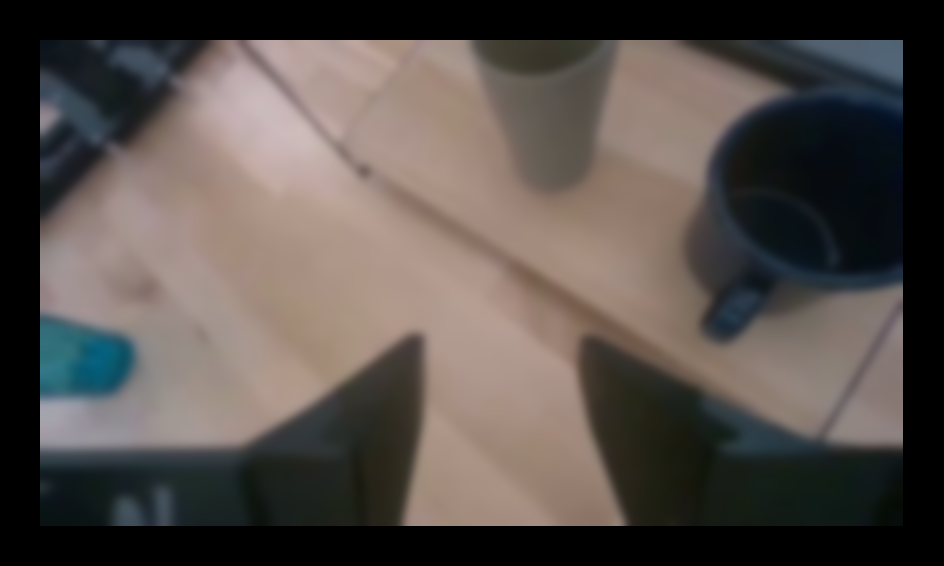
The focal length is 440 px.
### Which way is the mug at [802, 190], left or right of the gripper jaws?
right

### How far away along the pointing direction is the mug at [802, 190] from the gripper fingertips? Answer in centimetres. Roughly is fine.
18

